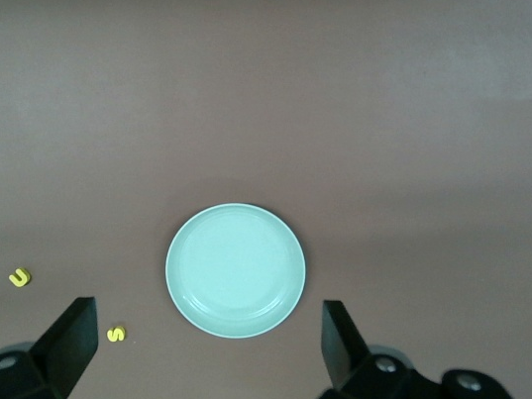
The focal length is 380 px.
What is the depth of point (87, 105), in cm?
55.0
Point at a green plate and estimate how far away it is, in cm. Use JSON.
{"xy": [234, 265], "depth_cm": 56.1}
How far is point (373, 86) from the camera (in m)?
0.54
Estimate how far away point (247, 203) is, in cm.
55.8
